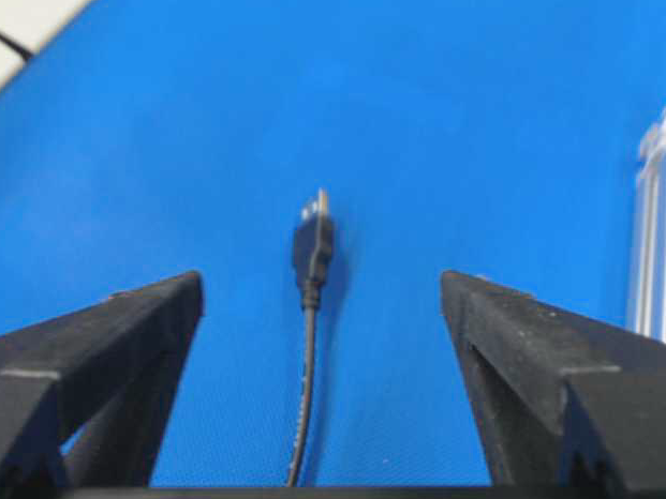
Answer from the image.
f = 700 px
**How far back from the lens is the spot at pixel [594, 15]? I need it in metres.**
about 0.40 metres

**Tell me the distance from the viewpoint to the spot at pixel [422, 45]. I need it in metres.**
about 0.39 metres

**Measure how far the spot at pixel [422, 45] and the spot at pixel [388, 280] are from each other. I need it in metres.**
about 0.15 metres

